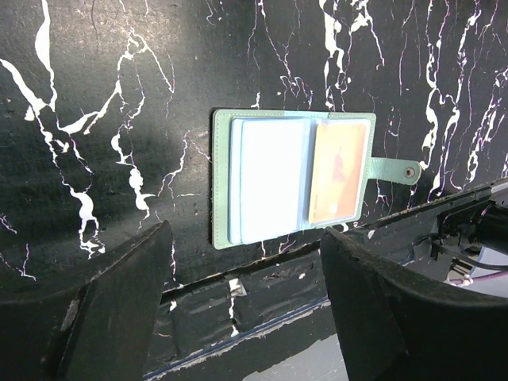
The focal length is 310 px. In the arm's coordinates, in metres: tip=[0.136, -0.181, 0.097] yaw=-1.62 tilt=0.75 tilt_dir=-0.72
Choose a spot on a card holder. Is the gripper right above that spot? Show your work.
Card holder: pixel (294, 171)
Spot straight below the gripper: (186, 188)
Gap right in the image ≈ 0.086 m
Gap up in the image ≈ 0.005 m
Image right, in the arm's axes = (cos(yaw), sin(yaw)) = (cos(-1.62), sin(-1.62)) = (-0.049, -0.999)
Image up, in the arm's axes = (-sin(yaw), cos(yaw)) = (0.999, -0.049)
Move = gap right * image right + gap up * image up = 0.086 * (-0.049, -0.999) + 0.005 * (0.999, -0.049) = (0.001, -0.086) m
New position = tip + move = (0.136, -0.181) + (0.001, -0.086) = (0.137, -0.267) m
Distance to move = sqrt(0.001^2 + (-0.086)^2) = 0.086 m
Lined up (within 0.02 m)? 0.086 >= 0.02, so no
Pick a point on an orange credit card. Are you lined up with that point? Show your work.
Orange credit card: pixel (341, 144)
Spot straight below the gripper: (186, 188)
Gap right in the image ≈ 0.135 m
Gap up in the image ≈ 0.023 m
Image right, in the arm's axes = (cos(yaw), sin(yaw)) = (cos(-1.62), sin(-1.62)) = (-0.049, -0.999)
Image up, in the arm's axes = (-sin(yaw), cos(yaw)) = (0.999, -0.049)
Move = gap right * image right + gap up * image up = 0.135 * (-0.049, -0.999) + 0.023 * (0.999, -0.049) = (0.016, -0.136) m
New position = tip + move = (0.136, -0.181) + (0.016, -0.136) = (0.152, -0.317) m
Distance to move = sqrt(0.016^2 + (-0.136)^2) = 0.137 m
Lined up (within 0.02 m)? 0.137 >= 0.02, so no
